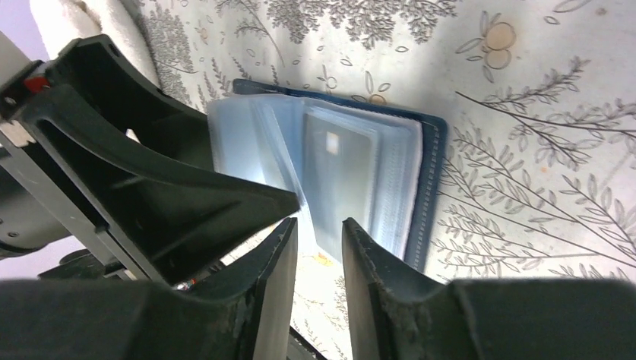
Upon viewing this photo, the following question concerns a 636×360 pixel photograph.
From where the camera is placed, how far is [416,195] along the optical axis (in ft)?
0.549

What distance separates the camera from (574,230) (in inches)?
4.90

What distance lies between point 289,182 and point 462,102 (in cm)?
9.4

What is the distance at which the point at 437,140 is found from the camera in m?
0.152

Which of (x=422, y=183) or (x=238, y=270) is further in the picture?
(x=422, y=183)

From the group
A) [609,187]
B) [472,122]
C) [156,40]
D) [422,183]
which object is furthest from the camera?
[156,40]

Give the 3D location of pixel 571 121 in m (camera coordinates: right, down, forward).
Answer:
(0.090, -0.021, 0.115)

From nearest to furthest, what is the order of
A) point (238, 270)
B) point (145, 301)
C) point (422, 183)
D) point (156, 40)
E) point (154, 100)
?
point (145, 301) → point (238, 270) → point (422, 183) → point (154, 100) → point (156, 40)

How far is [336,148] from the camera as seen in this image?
0.625 ft

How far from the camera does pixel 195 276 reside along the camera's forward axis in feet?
0.542

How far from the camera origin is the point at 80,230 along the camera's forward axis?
14.3cm

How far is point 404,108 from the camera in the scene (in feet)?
0.519

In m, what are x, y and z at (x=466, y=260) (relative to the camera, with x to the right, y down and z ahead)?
(0.074, 0.040, 0.161)

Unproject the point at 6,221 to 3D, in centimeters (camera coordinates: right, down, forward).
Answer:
(-13.5, 1.8, 14.2)

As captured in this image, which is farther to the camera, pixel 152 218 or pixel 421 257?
pixel 421 257

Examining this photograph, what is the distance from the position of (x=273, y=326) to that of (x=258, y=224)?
100 mm

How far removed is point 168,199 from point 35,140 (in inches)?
2.07

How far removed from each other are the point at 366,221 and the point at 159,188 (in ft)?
0.361

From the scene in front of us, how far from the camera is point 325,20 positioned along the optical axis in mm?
173

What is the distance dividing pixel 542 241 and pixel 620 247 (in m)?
0.024

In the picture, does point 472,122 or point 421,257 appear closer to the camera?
point 472,122

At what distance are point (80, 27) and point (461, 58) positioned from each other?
327 millimetres

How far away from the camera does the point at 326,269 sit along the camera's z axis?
24.4 cm
